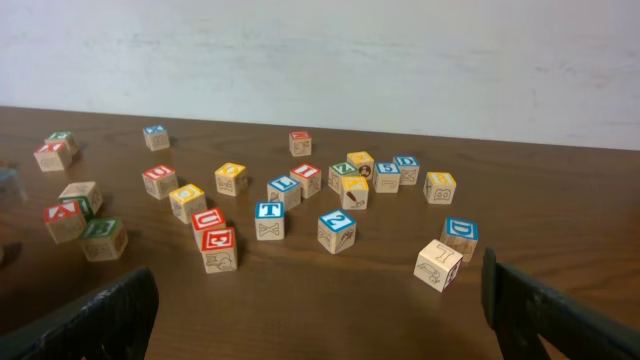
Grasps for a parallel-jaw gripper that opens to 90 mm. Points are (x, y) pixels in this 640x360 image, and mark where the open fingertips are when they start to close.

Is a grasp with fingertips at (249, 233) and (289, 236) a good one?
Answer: Yes

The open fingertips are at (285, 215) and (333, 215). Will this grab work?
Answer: No

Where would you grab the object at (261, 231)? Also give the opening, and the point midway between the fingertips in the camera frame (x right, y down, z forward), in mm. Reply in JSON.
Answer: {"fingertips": [[247, 227], [294, 227]], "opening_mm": 52, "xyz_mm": [-51, 54, 362]}

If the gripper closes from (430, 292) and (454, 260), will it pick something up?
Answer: Yes

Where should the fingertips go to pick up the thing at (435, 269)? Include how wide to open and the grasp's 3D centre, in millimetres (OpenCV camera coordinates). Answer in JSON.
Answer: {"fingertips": [[399, 251], [476, 294]], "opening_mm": 79, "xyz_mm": [115, 90, 313]}

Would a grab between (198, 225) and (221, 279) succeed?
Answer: Yes

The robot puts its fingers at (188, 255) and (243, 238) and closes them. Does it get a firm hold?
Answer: Yes

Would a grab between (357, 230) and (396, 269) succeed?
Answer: No

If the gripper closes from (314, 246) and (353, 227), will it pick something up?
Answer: Yes

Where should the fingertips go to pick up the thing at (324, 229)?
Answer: [[306, 239], [363, 235]]

